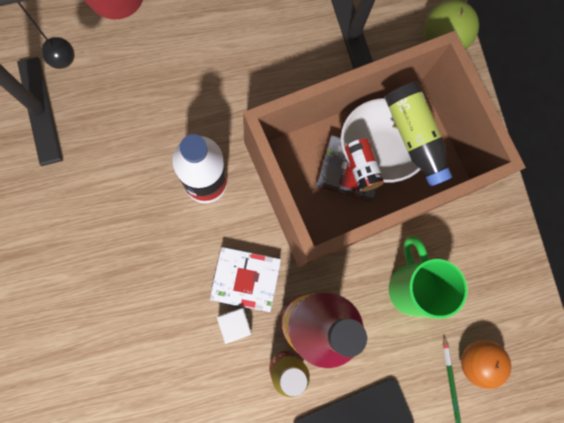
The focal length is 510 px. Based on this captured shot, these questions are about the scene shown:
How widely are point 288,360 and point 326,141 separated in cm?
32.2

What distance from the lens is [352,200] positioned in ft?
2.431

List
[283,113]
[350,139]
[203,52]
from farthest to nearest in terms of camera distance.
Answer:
[203,52] → [350,139] → [283,113]

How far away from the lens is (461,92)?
2.257 feet

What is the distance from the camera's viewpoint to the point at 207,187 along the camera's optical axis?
63.6 cm

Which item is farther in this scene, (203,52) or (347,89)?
(203,52)

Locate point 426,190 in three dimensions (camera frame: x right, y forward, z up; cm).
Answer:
(21.2, 75.0, 3.0)

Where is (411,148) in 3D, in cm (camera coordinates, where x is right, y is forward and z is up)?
(16.4, 64.8, 8.0)

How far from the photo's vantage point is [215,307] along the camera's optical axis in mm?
705

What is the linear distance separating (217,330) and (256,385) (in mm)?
92

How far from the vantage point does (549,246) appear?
1151 millimetres

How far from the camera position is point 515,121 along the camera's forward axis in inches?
46.20

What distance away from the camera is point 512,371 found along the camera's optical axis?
71.6cm

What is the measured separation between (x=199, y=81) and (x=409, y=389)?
53.3 cm

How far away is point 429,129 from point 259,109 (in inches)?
8.38

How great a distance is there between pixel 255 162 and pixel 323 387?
32.3 centimetres

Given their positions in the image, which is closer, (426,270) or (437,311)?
(437,311)

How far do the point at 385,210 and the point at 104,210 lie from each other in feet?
1.314

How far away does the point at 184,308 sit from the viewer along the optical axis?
2.304ft

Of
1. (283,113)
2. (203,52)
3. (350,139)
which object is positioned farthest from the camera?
(203,52)

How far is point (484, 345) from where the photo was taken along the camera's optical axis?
67.6 cm

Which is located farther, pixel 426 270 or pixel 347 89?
pixel 426 270

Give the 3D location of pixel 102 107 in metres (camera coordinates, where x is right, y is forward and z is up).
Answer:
(-0.261, 0.744, 0.152)
